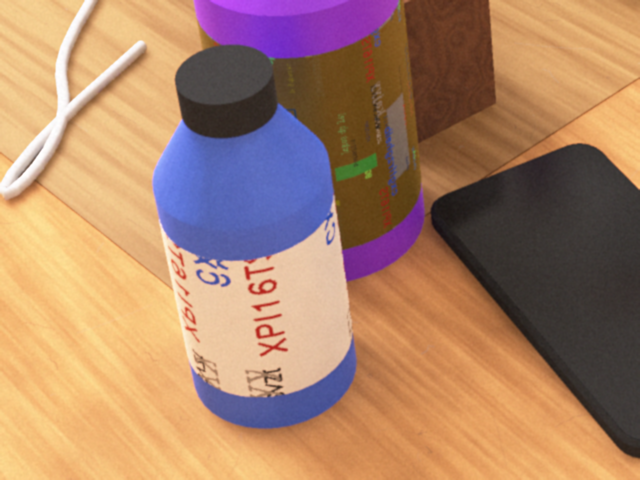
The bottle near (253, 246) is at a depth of 0.65 m.
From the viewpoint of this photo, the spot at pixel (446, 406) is 0.70 m away.
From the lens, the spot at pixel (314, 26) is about 0.68 m away.
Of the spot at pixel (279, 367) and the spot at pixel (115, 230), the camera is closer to the spot at pixel (279, 367).
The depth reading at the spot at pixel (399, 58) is 0.71 m.
